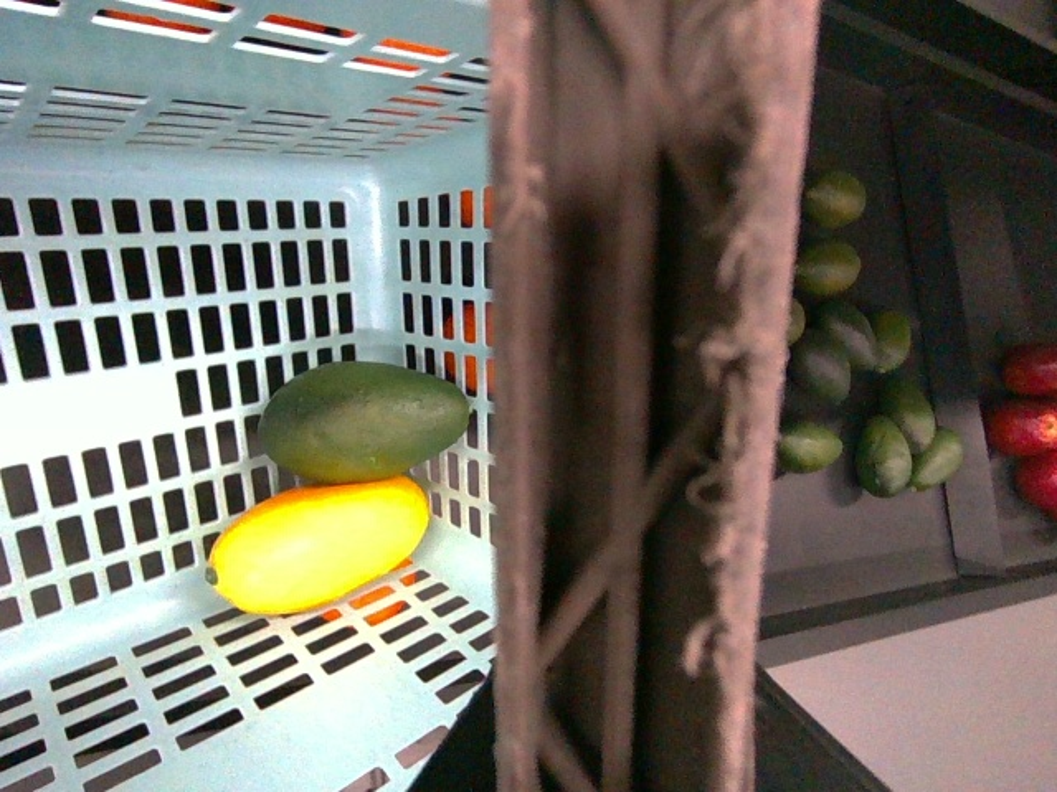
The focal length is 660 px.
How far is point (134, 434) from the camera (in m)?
0.277
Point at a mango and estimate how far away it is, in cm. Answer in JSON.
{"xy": [322, 542], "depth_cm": 28.6}
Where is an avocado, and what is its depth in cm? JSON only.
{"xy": [365, 421], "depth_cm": 28.1}
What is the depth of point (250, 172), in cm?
28.3
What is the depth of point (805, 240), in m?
0.677
